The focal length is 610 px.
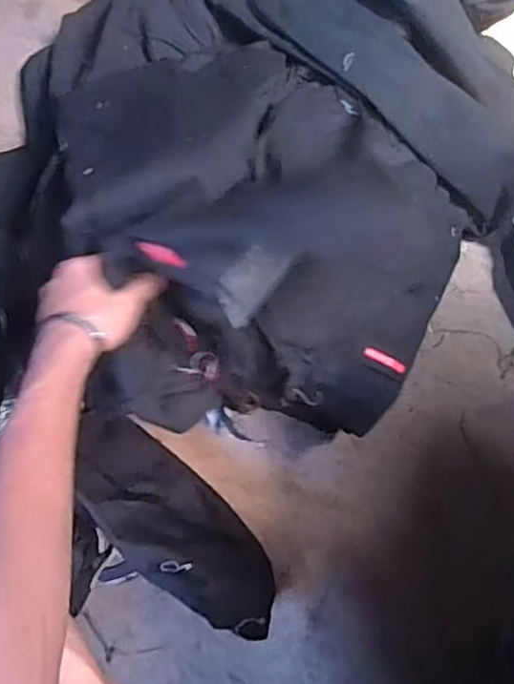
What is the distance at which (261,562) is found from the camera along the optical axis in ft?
2.194

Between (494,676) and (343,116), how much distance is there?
61.6cm

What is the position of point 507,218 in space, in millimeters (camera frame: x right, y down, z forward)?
(324, -159, 758)

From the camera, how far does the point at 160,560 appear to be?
25.12 inches

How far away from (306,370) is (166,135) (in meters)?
0.273

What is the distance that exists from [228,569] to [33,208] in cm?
44.7

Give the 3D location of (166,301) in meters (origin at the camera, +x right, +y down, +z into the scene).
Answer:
(-0.084, -0.040, 0.582)

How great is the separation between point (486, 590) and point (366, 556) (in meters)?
0.130

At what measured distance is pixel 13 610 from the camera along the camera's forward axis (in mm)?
342

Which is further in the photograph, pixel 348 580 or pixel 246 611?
pixel 348 580

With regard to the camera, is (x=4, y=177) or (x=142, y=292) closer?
(x=142, y=292)

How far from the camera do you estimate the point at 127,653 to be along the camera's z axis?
2.314 feet

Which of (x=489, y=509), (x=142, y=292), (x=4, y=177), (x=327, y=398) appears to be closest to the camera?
(x=142, y=292)

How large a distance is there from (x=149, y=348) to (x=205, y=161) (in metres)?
0.193

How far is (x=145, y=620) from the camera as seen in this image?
720 millimetres

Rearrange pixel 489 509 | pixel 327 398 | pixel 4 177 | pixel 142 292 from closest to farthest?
1. pixel 142 292
2. pixel 327 398
3. pixel 489 509
4. pixel 4 177

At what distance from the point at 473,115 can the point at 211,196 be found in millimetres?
379

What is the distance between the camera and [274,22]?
73.9 cm

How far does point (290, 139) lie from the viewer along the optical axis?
65.6cm

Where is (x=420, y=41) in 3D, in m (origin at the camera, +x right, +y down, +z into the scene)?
(0.213, -0.391, 0.740)

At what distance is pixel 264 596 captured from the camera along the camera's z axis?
2.111 ft

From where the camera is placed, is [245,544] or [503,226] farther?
[503,226]

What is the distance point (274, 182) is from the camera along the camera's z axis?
0.636m
